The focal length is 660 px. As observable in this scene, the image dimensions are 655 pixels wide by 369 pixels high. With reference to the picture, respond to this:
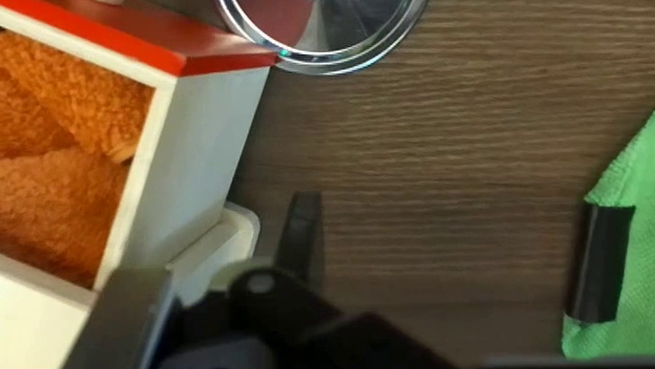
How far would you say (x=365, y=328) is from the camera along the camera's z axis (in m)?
0.096

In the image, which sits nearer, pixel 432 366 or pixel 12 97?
pixel 432 366

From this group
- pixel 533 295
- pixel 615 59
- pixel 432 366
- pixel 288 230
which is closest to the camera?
pixel 432 366

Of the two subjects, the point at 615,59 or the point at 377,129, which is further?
the point at 377,129

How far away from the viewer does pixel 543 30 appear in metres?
0.253

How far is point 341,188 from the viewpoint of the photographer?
293 millimetres

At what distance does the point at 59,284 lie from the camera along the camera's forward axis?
215 mm

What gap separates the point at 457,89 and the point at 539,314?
104mm

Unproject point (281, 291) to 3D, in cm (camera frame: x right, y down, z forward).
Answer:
(-0.7, 1.8, 11.4)

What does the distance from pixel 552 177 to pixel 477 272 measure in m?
0.053

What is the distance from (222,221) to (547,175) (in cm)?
14.3

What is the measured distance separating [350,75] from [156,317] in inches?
7.41

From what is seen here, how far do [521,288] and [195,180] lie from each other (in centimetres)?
14.3

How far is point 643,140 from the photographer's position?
0.247 metres

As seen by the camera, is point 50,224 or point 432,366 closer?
point 432,366

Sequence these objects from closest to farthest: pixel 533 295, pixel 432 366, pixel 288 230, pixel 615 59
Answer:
pixel 432 366
pixel 288 230
pixel 615 59
pixel 533 295

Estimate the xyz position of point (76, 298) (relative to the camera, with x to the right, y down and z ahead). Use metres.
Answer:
(-0.075, 0.034, 0.211)

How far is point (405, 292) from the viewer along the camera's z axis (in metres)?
0.297

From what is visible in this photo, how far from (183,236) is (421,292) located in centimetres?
10.6

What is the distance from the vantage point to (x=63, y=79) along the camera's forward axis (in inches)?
9.90

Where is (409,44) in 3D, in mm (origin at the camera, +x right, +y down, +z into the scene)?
(34, -58, 269)

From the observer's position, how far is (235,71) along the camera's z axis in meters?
0.244

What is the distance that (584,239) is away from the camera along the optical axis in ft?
0.868
